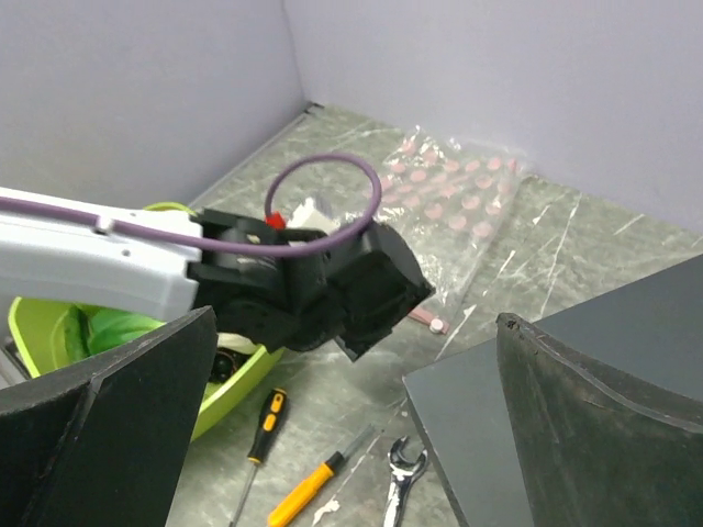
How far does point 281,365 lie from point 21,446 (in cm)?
56.5

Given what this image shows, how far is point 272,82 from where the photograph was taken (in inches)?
37.55

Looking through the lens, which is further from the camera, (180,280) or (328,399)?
(328,399)

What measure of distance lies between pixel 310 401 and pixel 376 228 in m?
0.316

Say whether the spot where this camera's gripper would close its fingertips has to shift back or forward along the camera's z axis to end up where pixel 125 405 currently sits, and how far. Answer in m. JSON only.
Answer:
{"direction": "back", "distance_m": 0.051}

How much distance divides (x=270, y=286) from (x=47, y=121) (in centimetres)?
54.5

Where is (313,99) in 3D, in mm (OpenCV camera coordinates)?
(-81, -354, 1028)

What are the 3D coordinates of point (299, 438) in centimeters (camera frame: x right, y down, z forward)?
(-6.0, 20.4, 55.9)

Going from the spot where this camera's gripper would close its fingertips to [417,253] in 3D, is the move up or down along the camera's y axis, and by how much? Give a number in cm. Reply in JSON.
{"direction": "up", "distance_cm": 3.3}

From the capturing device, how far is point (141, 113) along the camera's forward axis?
772 mm

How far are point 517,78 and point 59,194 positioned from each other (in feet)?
2.298

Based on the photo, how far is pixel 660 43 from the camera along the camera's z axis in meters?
0.529

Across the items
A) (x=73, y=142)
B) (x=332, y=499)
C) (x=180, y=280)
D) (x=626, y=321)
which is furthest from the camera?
(x=73, y=142)

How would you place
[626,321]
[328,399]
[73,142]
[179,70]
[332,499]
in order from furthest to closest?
[179,70], [73,142], [328,399], [332,499], [626,321]

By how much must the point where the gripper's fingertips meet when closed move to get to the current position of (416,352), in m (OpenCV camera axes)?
(0.083, 0.095, 0.453)

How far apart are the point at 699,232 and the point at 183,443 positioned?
2.466ft

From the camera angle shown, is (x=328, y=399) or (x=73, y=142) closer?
(x=328, y=399)

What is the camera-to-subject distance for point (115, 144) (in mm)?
761

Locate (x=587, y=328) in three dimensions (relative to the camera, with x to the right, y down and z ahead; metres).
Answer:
(0.135, 0.037, 0.266)

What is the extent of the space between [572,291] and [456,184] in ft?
0.858

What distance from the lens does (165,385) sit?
116 millimetres

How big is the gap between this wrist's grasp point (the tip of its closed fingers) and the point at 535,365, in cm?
5.8

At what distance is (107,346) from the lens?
1.969 feet

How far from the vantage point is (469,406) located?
0.248 metres

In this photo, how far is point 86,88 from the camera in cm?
69.3

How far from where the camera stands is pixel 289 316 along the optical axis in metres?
0.348

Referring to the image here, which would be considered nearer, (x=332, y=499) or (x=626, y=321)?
(x=626, y=321)
